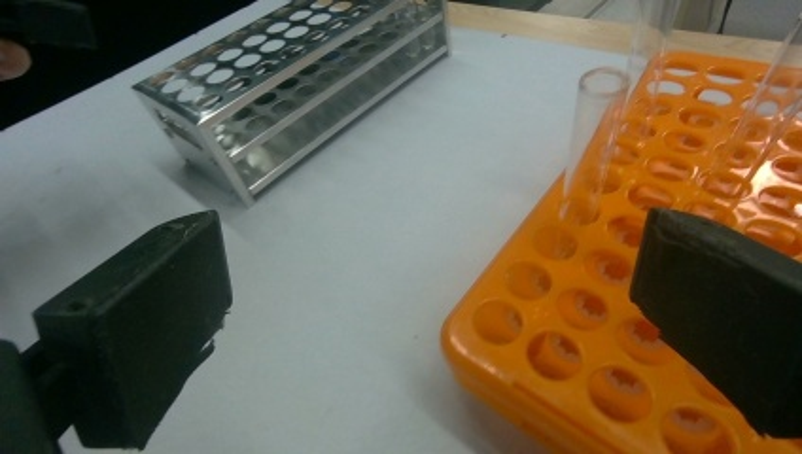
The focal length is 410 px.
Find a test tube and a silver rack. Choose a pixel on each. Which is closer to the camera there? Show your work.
Test tube: pixel (606, 80), depth ≈ 13.2 cm
Silver rack: pixel (258, 99), depth ≈ 28.9 cm
Depths: 13.2 < 28.9
Closer to the camera: test tube
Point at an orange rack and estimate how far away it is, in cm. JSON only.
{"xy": [558, 354], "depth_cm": 14.5}
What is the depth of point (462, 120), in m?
0.324
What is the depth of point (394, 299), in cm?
22.6
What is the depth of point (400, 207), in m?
0.272
